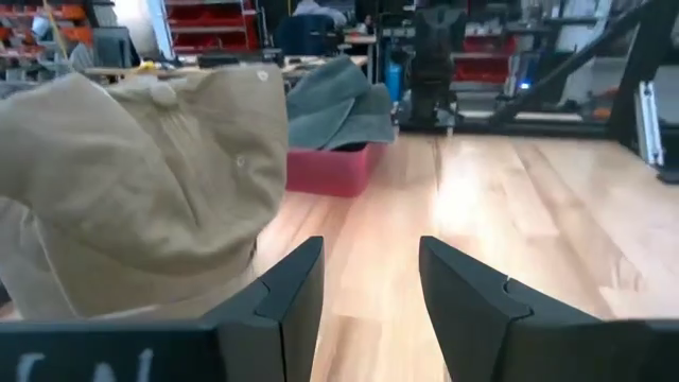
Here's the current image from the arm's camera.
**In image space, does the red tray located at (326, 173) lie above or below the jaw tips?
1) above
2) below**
1

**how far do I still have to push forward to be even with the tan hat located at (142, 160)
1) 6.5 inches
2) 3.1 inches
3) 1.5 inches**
2

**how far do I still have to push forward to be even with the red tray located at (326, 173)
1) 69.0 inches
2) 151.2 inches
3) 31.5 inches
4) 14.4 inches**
4

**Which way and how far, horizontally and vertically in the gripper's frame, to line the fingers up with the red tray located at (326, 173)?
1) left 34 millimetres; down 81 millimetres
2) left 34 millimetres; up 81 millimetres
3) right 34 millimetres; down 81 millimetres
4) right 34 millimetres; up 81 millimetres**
1

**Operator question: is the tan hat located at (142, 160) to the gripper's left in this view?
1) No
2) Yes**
2

